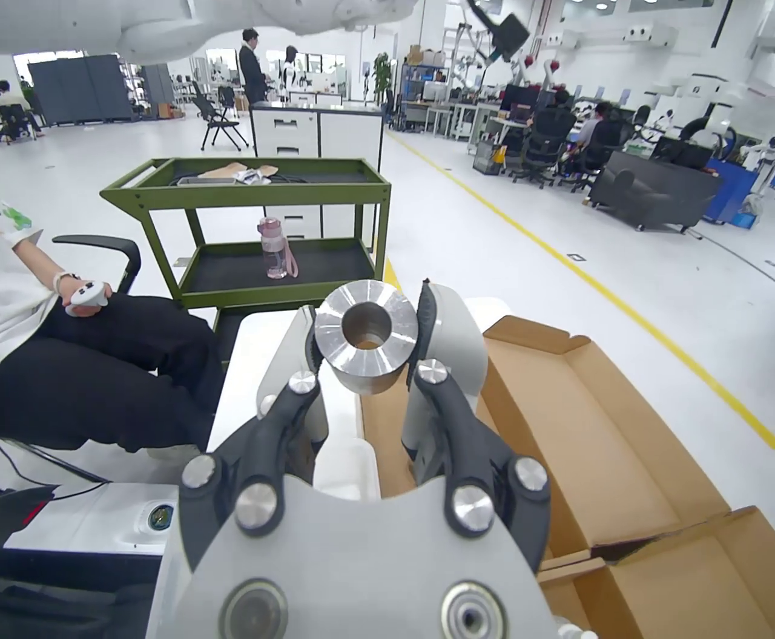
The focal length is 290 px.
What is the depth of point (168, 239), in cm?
199.7
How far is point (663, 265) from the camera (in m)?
2.098
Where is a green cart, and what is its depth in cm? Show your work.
Position in the image: (227, 278)
Opposite edges: (162, 274), (367, 165)
Apparent size = √((367 − 162)² + (274 − 165)²) = 232 px
Physical size ≈ 73.1 cm
Distance = focal length × physical size / apparent size = 290 × 73.1 / 232 = 91.4 cm
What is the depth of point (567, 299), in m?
1.703
